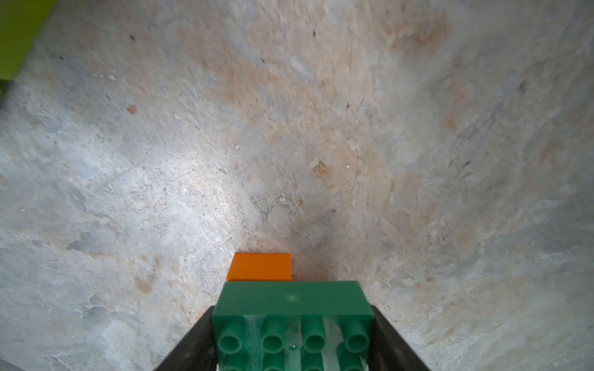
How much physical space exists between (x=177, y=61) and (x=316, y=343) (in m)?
0.117

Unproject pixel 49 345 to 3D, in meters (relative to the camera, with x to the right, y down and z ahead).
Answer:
(-0.170, 0.099, 0.146)

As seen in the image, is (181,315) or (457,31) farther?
(181,315)

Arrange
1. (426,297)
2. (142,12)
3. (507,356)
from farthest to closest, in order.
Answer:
(507,356) > (426,297) > (142,12)

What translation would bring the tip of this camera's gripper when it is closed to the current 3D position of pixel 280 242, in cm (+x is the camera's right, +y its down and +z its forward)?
(-0.5, -2.6, 2.1)

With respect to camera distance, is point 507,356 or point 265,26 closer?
point 265,26

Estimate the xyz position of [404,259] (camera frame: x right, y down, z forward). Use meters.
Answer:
(0.067, 0.035, 0.120)

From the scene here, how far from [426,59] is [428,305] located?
13.1cm

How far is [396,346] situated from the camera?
68 mm

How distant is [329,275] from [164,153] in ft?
0.355

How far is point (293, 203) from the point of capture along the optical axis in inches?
4.26

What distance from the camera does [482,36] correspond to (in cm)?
8.4

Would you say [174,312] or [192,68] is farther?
[174,312]

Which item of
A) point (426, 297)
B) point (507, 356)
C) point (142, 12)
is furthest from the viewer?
point (507, 356)

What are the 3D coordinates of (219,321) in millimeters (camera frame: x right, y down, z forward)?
(-26, 43, 77)

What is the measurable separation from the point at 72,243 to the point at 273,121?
0.129m

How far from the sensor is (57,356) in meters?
0.151

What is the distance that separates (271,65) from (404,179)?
0.080 m

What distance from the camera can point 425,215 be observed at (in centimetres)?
11.1

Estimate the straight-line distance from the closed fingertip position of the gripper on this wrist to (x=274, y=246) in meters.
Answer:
0.033

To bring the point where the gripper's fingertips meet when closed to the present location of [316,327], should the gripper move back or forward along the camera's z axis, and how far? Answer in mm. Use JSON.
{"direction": "back", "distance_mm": 21}

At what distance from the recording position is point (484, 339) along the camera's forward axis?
144 mm

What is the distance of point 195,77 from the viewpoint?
0.290 ft

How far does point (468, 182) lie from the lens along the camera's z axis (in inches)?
4.11

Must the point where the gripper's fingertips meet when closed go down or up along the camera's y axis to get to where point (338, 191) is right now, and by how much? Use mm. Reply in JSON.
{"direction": "up", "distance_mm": 52}

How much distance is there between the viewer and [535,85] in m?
0.090

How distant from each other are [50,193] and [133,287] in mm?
64
